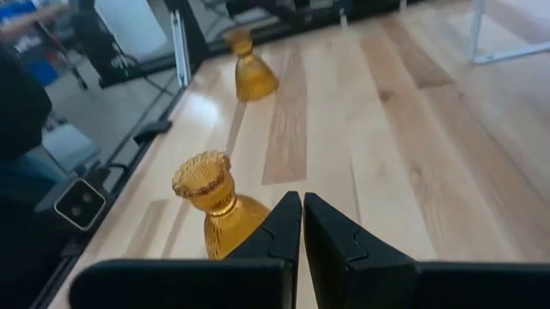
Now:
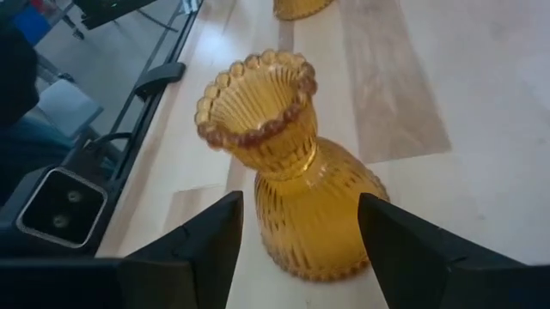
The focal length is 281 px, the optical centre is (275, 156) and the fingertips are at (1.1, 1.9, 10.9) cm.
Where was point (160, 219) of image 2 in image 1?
[139, 217]
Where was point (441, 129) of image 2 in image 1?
[305, 169]
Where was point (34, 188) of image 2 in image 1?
[64, 189]
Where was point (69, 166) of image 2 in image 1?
[87, 179]
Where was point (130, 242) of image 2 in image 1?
[116, 231]
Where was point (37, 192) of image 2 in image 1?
[67, 191]
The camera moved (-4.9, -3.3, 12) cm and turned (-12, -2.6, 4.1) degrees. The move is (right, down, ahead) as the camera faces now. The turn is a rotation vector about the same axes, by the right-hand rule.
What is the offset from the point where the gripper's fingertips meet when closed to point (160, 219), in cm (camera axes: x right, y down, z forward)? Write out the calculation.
In image 1: (139, 217)
Lens distortion: small
With the camera's turn undone = (139, 217) rotated by (12, 2.6, -4.1) degrees = (160, 165)
Disparity in y = 165 - 219 = -54 px
Pixels from centre = 165 - 156 = 9 px
Depth = (focal length * move down - pixels from centre * move ahead) / disparity = (281 * (-3.3) - 9 * 12) / (-54) = (-927.3 - 108) / (-54) = -1035.3 / (-54) = 19.2 cm
Right of the camera = (x - centre x) * depth / focal length = (160 - 275) * 19.2 / 281 = -7.9 cm
Down from the camera = (y - centre y) * depth / focal length = (219 - 156) * 19.2 / 281 = 4.3 cm
From the fingertips = (right, down, depth) - fingertips = (-7.9, 4.3, 19.2) - (1.1, 1.9, 10.9) = (-9.0, 2.4, 8.3) cm
Between the fingers? no
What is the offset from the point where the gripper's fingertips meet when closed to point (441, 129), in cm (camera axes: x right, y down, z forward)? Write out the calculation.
In image 1: (305, 169)
Lens distortion: small
With the camera's turn undone = (305, 169) rotated by (12, 2.6, -4.1) degrees = (317, 107)
Disparity in x = 317 - 441 = -124 px
Pixels from centre = 317 - 275 = 42 px
Depth = (focal length * move right - pixels from centre * move ahead) / disparity = (281 * (-4.9) - 42 * 12) / (-124) = (-1376.9 - 504) / (-124) = -1880.9 / (-124) = 15.2 cm
Right of the camera = (x - centre x) * depth / focal length = (441 - 275) * 15.2 / 281 = 9.0 cm
Down from the camera = (y - centre y) * depth / focal length = (129 - 156) * 15.2 / 281 = -1.5 cm
From the fingertips = (right, down, depth) - fingertips = (9.0, -1.5, 15.2) - (1.1, 1.9, 10.9) = (7.9, -3.4, 4.3) cm
Between the fingers? no
